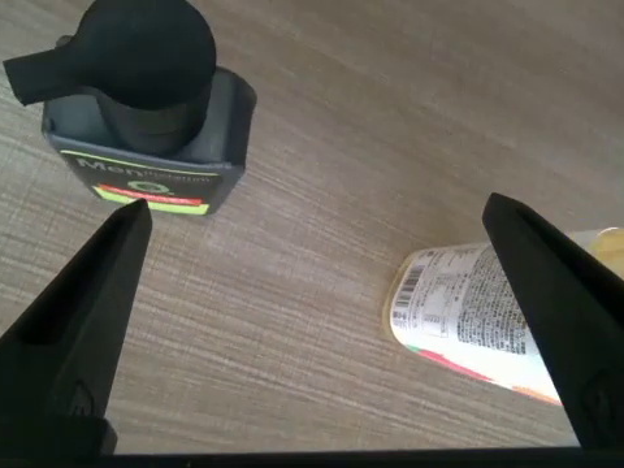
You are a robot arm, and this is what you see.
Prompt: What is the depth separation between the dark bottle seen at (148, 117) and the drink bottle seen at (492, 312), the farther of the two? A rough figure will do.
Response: 75mm

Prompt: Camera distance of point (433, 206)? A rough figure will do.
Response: 289mm

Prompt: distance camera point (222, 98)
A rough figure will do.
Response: 138mm

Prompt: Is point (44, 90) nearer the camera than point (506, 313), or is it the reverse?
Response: point (44, 90)

